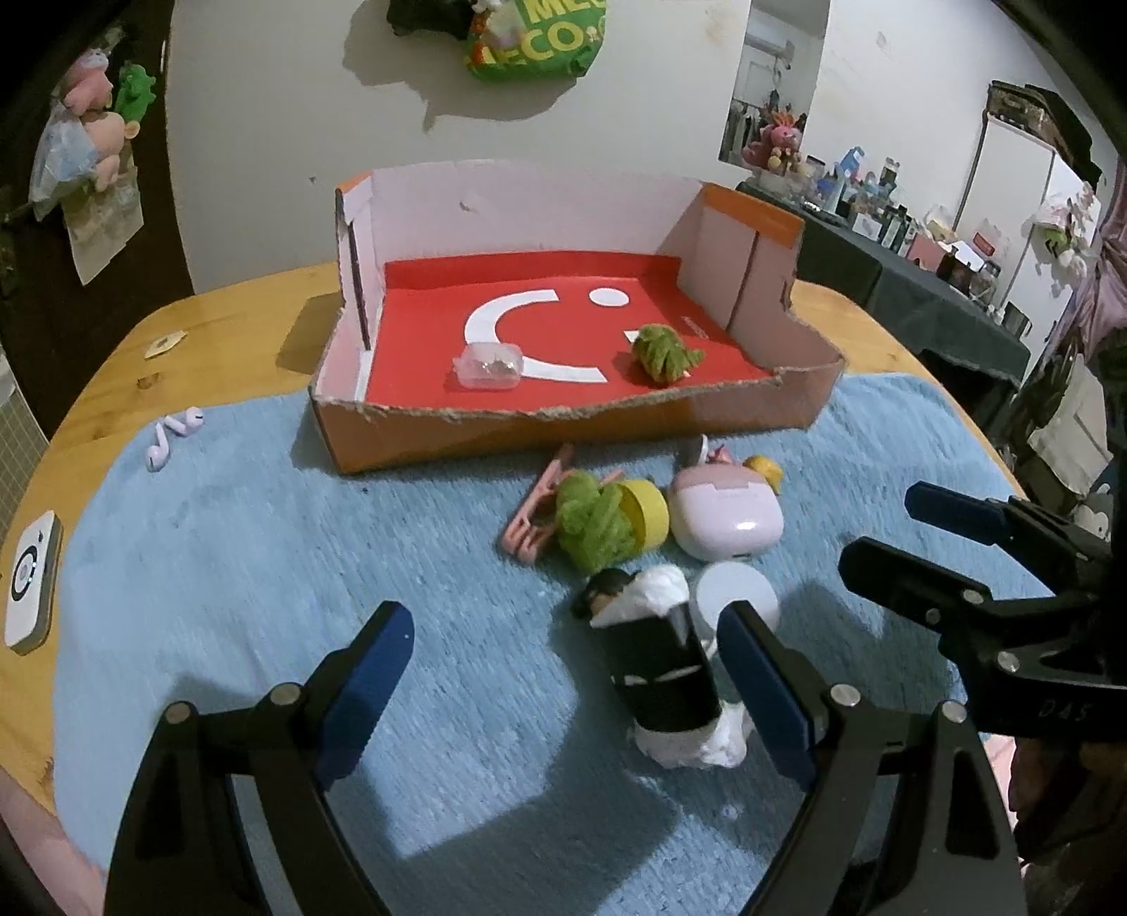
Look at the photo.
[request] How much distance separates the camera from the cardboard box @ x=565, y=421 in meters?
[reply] 0.175 metres
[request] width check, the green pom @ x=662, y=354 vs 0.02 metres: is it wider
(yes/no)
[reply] yes
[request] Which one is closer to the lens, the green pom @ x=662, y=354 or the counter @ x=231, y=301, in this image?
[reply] the green pom
